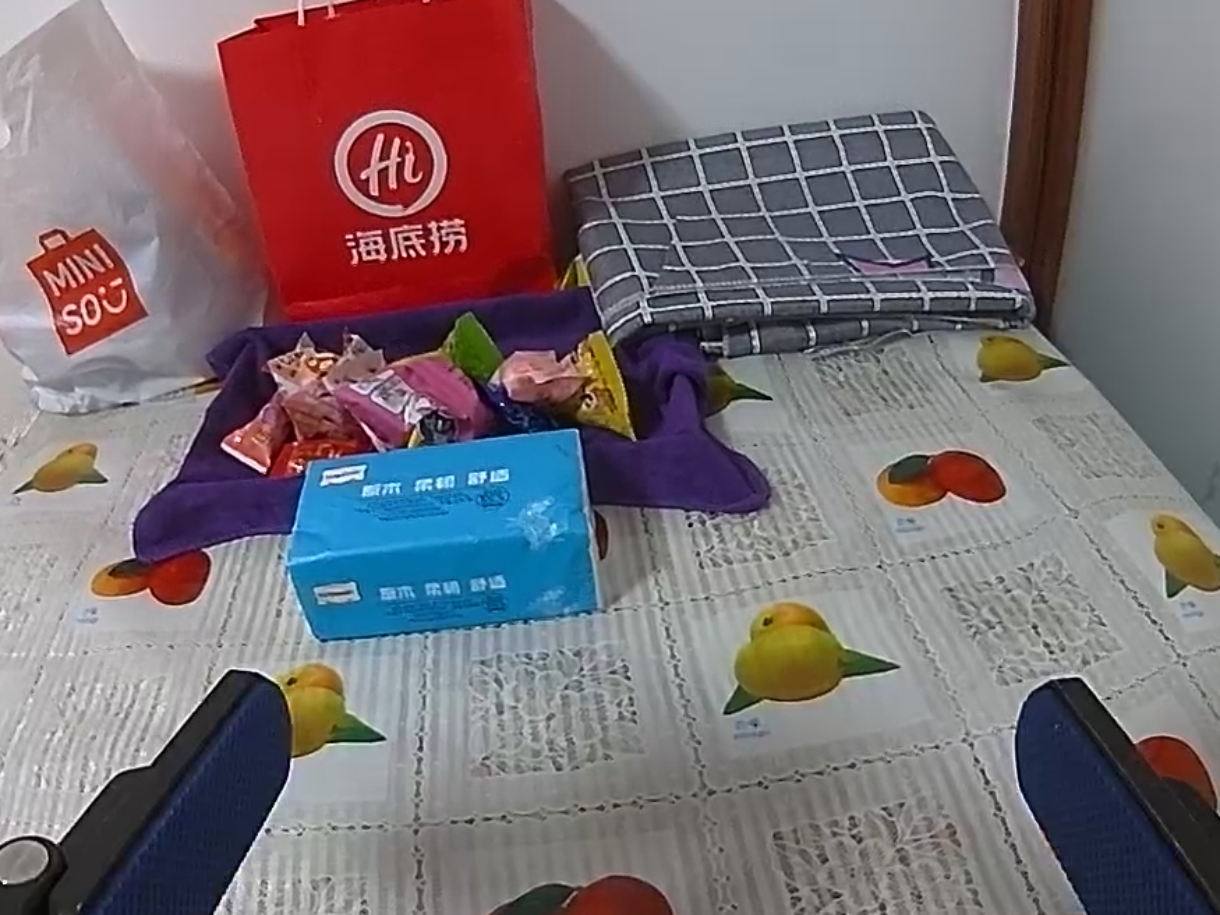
<question>Which is the more distant of the red paper bag at (385, 117) and the light blue pack at (455, 533)?</question>
<answer>The red paper bag</answer>
<question>need width of the light blue pack at (455, 533)</question>
<answer>9.7 cm</answer>
<question>depth of the purple cloth at (679, 470)</question>
<answer>49.5 cm</answer>
<question>What's the straight distance from the purple cloth at (679, 470) over to the white plastic Miniso bag at (91, 230)?</question>
<answer>47.6 cm</answer>
